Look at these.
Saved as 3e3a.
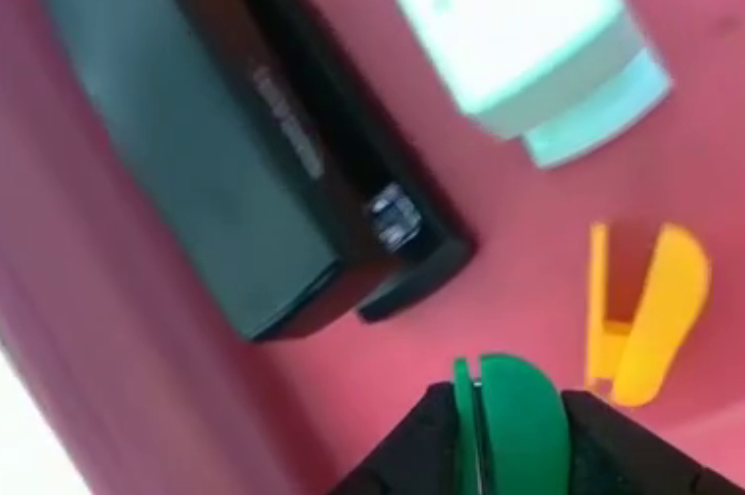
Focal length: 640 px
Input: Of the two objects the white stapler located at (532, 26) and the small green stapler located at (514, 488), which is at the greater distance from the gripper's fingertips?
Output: The white stapler
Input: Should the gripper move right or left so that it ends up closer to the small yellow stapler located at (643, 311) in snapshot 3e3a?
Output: Right
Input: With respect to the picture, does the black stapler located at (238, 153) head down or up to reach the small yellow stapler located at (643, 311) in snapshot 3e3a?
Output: Down
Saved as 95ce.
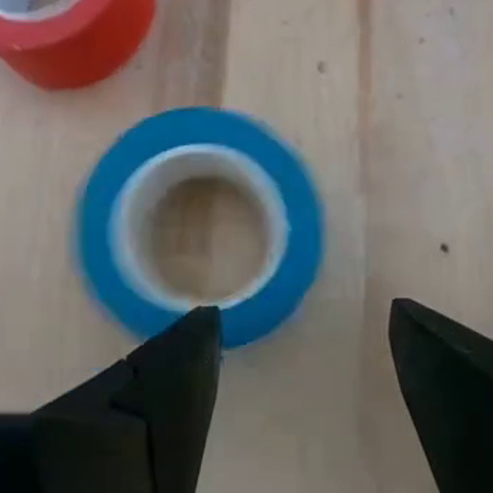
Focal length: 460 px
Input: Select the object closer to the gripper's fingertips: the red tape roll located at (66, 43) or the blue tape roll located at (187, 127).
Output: The blue tape roll
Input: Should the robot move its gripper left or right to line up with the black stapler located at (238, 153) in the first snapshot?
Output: Left
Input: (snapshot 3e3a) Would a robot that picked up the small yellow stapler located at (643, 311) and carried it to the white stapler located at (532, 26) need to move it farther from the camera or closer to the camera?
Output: Closer
